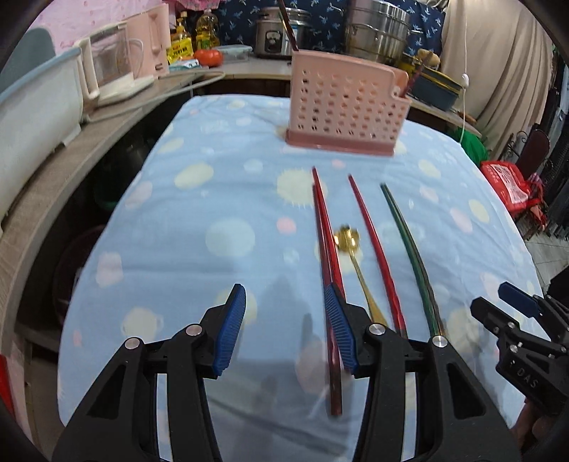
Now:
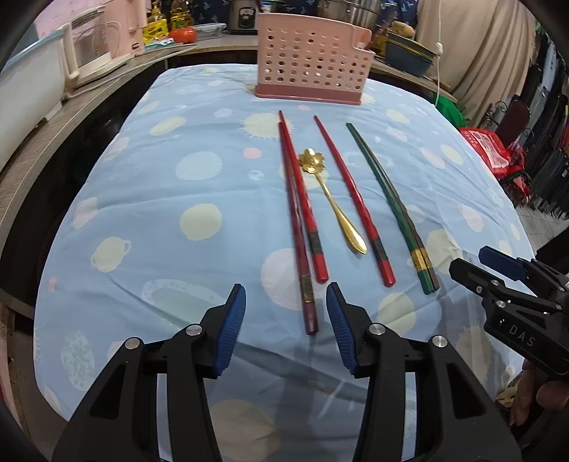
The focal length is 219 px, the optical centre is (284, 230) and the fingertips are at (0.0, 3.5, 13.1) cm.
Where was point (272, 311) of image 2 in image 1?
[303, 397]
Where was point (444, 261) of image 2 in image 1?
[460, 340]
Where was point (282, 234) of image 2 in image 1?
[316, 325]
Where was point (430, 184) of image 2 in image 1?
[458, 255]
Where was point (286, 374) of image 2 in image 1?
[311, 445]
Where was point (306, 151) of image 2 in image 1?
[343, 231]
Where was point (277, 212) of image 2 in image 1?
[312, 301]
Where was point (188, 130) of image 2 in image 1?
[217, 187]
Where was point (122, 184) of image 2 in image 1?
[147, 248]
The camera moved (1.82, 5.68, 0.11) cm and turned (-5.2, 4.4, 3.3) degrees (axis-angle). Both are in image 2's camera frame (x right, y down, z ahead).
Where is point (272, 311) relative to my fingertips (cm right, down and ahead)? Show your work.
Same point in image 1: (303, 397)
Lens distortion: too large to triangulate
Estimated depth ~ 13.5 cm
Right of the camera ~ -0.8 cm
Down from the camera ~ 5.2 cm
From the fingertips = (right, down, depth) - fingertips = (-0.8, 5.2, 13.5) - (0.0, 3.5, 13.1) = (-0.8, 1.7, 0.4) cm
Between the fingers? no
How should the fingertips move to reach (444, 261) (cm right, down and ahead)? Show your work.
Same point in image 1: (460, 340)
Lens distortion: too large to triangulate
Estimated depth ~ 16.6 cm
Right of the camera ~ 15.2 cm
Down from the camera ~ 2.9 cm
From the fingertips = (right, down, depth) - fingertips = (15.2, 2.9, 16.6) - (0.0, 3.5, 13.1) = (15.2, -0.6, 3.5) cm
Between the fingers? no
